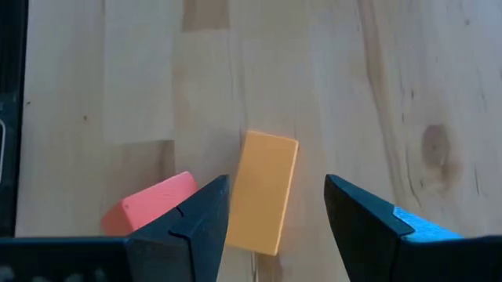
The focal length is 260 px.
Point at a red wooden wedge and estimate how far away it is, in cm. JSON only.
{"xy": [150, 211], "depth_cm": 12.6}
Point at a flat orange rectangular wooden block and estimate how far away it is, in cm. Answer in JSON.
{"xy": [263, 203], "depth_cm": 13.0}
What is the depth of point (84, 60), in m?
0.163
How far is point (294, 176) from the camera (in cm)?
14.8
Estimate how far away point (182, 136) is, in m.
0.153
